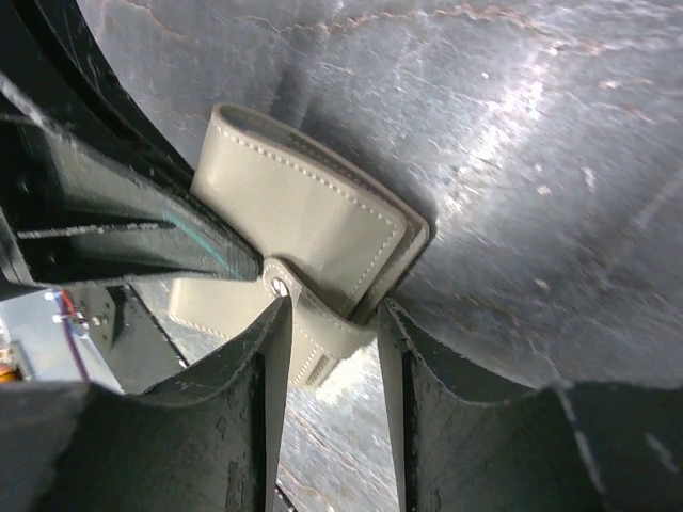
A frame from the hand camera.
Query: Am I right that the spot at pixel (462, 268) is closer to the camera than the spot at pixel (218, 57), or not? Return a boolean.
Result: True
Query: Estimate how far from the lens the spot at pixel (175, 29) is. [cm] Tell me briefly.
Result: Maybe 19.1 cm.
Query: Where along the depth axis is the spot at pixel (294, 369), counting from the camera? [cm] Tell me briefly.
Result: Close to 17.6 cm.
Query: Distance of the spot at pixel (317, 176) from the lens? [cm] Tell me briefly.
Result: Roughly 12.8 cm.
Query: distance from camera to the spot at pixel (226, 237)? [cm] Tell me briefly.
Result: 15.0 cm from the camera.
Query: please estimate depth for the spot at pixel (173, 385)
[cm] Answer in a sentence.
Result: The camera is 7.6 cm from the spot at pixel (173, 385).
